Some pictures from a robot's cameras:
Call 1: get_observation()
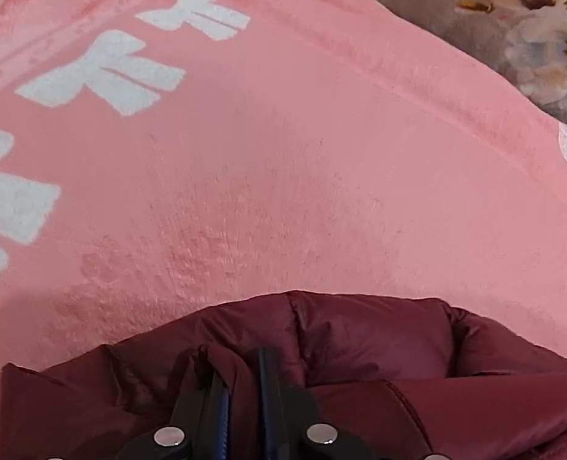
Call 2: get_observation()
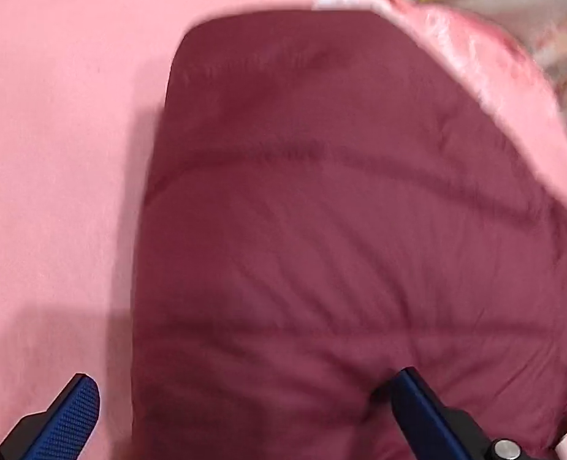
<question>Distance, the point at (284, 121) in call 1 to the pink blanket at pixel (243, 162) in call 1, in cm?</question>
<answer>6.1cm</answer>
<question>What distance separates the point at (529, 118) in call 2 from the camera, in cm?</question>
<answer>54.2cm</answer>
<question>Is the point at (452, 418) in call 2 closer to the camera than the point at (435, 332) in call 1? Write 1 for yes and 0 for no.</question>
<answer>1</answer>
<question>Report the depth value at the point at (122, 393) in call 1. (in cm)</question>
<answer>10.6cm</answer>
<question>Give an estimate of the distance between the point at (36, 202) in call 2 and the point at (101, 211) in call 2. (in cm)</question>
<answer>3.6cm</answer>
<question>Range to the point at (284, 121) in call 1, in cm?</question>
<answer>25.7cm</answer>
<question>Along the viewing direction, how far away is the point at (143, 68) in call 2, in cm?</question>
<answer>25.0cm</answer>
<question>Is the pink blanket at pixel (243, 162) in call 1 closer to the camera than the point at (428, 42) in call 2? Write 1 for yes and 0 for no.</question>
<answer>1</answer>
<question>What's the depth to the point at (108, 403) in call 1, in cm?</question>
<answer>10.1cm</answer>
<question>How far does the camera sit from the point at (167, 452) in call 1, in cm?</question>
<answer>6.5cm</answer>
